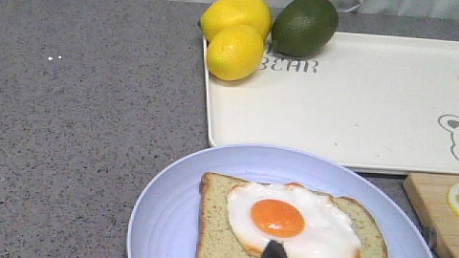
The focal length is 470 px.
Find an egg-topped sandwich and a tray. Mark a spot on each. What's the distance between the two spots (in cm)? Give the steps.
Egg-topped sandwich: pixel (331, 239), depth ~ 34.7 cm
Tray: pixel (378, 103), depth ~ 53.0 cm
Difference in the image plane ~ 17.9 cm
Depth difference = 53.0 - 34.7 = 18.3 cm
Total distance = sqrt(difference in the image plane**2 + depth difference**2) = sqrt(17.9**2 + 18.3**2) = 25.6 cm
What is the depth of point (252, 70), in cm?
53.2
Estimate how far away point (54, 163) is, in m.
0.436
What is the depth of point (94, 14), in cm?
64.8
